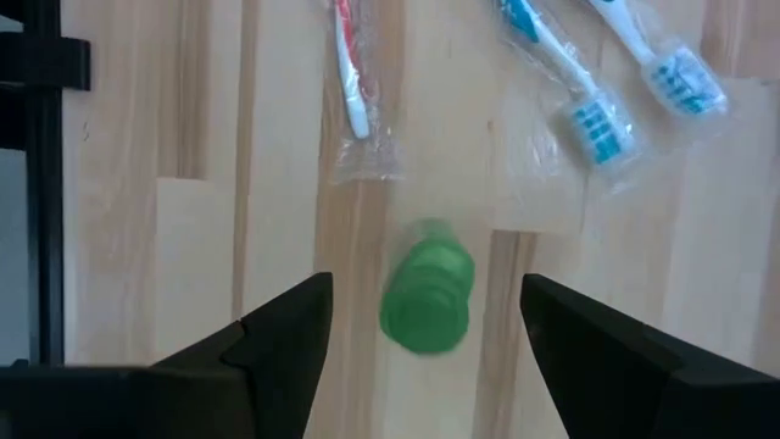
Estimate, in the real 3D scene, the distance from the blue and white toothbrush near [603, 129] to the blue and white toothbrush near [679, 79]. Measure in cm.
3.6 centimeters
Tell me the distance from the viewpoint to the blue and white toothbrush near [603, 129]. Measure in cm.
17.9 centimeters
